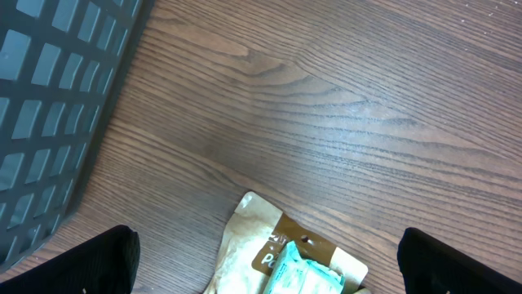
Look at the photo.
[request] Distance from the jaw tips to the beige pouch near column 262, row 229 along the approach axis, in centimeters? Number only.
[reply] 13.3
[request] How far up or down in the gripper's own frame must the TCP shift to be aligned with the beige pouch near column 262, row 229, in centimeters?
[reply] 11.9 down
